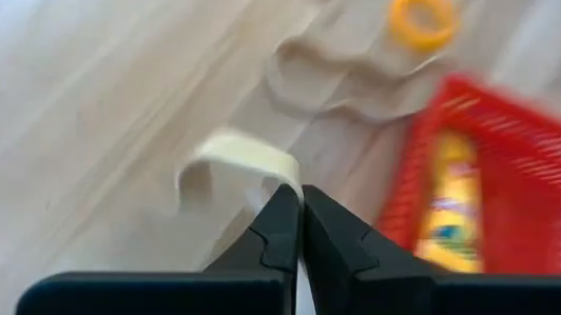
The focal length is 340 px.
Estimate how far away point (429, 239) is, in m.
0.18
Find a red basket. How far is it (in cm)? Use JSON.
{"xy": [539, 154], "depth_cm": 21.9}
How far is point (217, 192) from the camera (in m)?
0.21
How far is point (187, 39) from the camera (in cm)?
23.7
